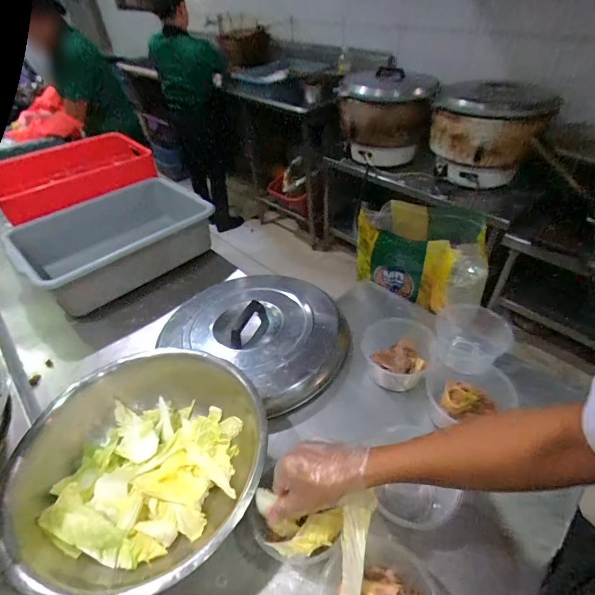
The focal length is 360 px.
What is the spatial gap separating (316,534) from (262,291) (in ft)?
1.83

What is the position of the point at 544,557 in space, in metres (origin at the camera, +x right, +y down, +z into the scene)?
(0.354, 0.372, 0.500)

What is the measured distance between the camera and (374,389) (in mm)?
719

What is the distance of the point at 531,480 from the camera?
372mm

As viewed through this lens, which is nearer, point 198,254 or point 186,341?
point 186,341

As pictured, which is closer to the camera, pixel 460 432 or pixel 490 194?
pixel 460 432

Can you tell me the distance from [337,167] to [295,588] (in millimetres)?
1786

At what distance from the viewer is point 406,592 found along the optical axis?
1.449 feet

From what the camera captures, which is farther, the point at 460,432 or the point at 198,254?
the point at 198,254

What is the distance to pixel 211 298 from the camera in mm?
931

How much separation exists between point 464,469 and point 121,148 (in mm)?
1387

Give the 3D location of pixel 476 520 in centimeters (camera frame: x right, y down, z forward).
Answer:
(27.8, 34.6, 54.6)

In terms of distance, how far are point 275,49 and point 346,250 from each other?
1.16 metres

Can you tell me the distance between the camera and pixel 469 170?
151.4cm

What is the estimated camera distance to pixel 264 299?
0.88 metres

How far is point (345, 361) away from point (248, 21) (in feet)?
8.24

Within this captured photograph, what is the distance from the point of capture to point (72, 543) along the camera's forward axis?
50.7 cm

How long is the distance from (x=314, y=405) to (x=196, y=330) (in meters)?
0.32

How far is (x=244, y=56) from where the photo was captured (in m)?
2.15

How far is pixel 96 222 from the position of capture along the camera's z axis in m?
1.14

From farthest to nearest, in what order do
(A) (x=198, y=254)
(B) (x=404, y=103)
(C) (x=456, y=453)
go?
(B) (x=404, y=103) → (A) (x=198, y=254) → (C) (x=456, y=453)

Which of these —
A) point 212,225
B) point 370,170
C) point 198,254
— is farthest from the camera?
point 212,225

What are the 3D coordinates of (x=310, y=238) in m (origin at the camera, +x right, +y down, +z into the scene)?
(0.089, -0.389, 2.397)
